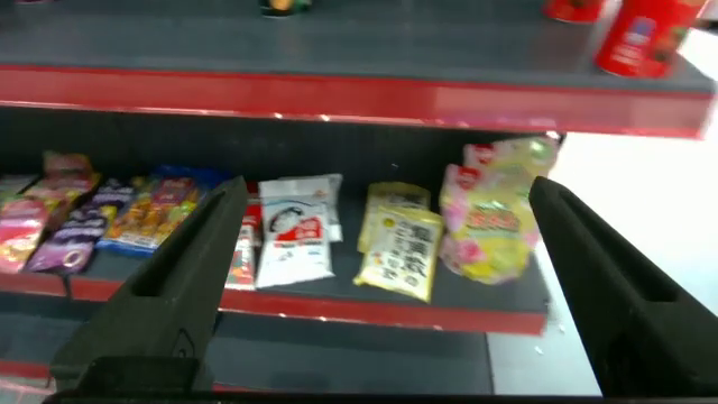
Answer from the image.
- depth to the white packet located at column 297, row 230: 71 centimeters
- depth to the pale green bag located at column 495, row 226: 61 centimeters
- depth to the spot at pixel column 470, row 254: 64 centimeters
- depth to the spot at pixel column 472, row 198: 60 centimeters
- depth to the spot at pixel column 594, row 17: 43 centimeters
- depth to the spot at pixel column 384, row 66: 35 centimeters
